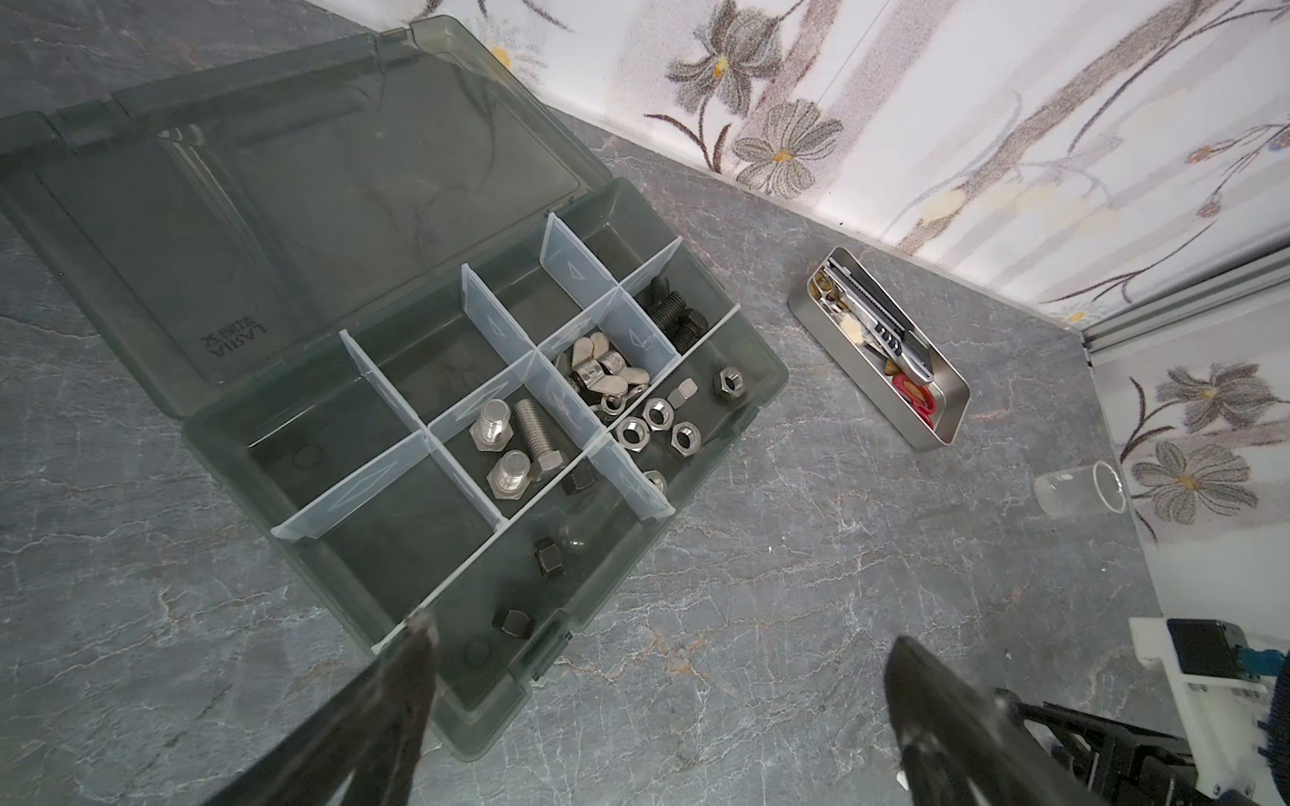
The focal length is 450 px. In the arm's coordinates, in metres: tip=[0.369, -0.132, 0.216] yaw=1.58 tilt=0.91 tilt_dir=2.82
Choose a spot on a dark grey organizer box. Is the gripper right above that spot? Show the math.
Dark grey organizer box: pixel (764, 370)
Where the gripper would land: (524, 615)
Offset right in the image: about 0.167 m
Offset up in the image: about 0.163 m
Image right, in the arm's axes = (cos(yaw), sin(yaw)) = (cos(1.58), sin(1.58)) = (-0.009, 1.000)
Image up, in the arm's axes = (-sin(yaw), cos(yaw)) = (-1.000, -0.009)
Move = offset right * image right + offset up * image up = 0.167 * (-0.009, 1.000) + 0.163 * (-1.000, -0.009) = (-0.165, 0.166) m
Goal = tip + move = (0.369, -0.132) + (-0.165, 0.166) = (0.204, 0.034) m
Distance to move = sqrt((-0.165)^2 + 0.166^2) = 0.234 m
Lined up (within 0.02 m)? 0.234 >= 0.02, so no
